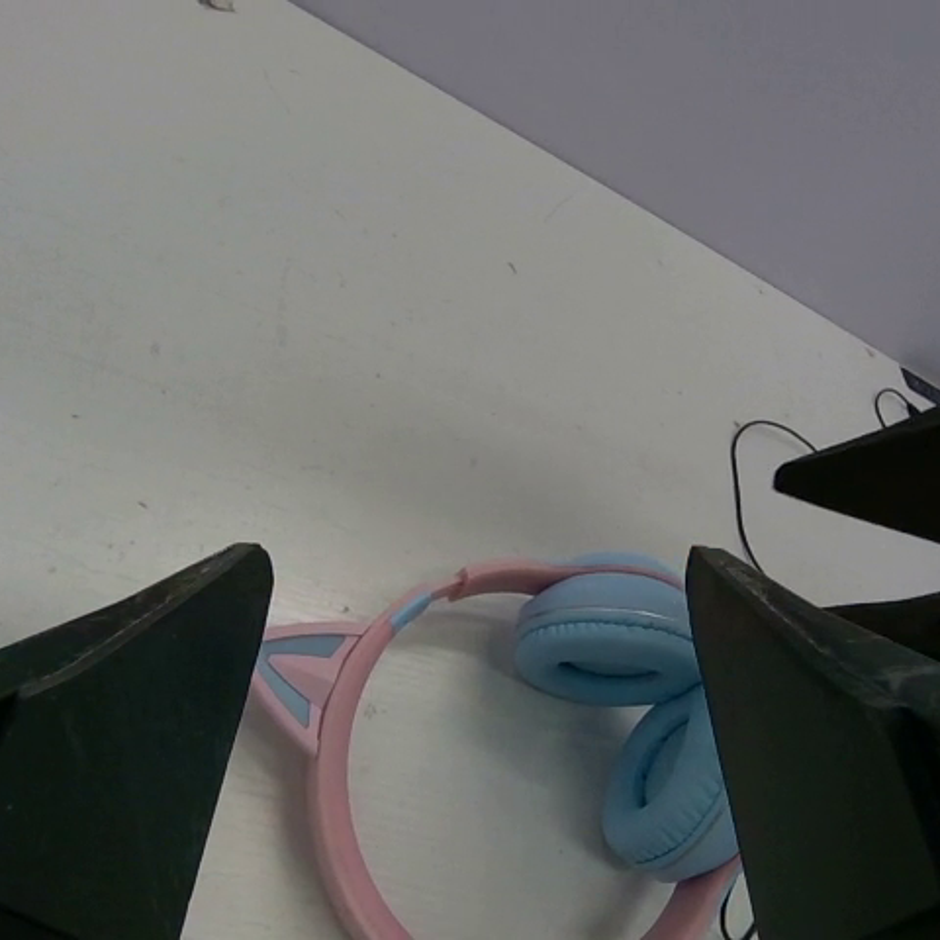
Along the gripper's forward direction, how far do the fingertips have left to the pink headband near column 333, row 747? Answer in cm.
1.9
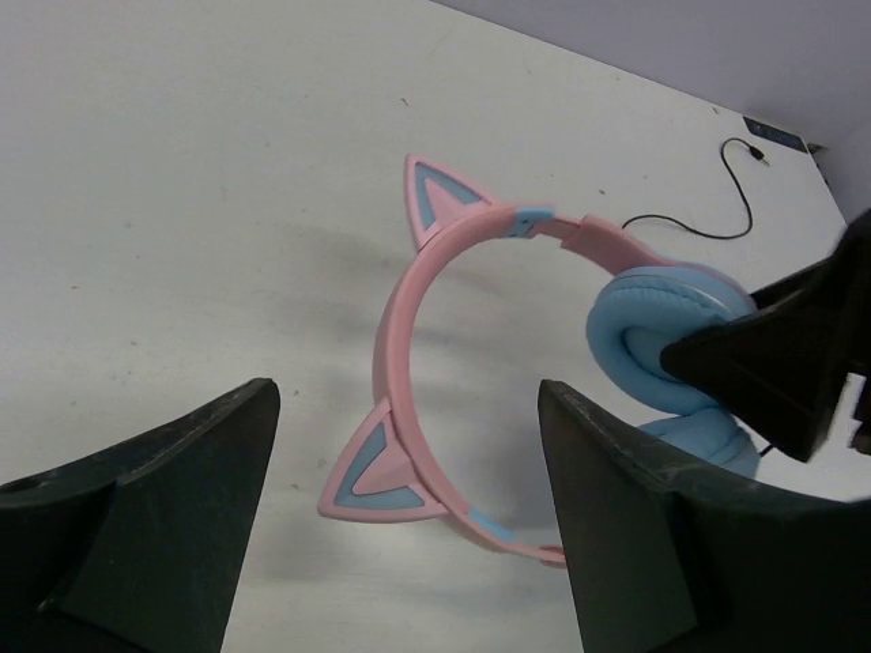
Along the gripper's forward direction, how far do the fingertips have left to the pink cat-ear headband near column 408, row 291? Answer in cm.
8.0
